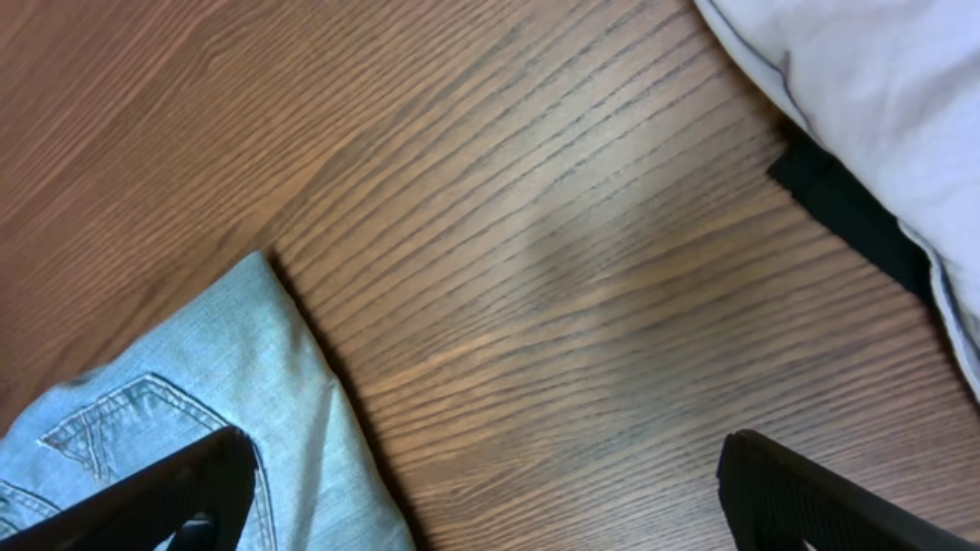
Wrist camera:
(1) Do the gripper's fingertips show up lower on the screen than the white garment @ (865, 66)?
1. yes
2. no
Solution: 1
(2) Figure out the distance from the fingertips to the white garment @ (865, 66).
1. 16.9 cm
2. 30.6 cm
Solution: 1
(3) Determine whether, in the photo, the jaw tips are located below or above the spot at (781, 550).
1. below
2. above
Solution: 2
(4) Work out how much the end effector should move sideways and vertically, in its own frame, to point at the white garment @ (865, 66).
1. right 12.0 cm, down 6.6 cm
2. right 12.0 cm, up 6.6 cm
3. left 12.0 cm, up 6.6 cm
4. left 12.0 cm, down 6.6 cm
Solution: 2
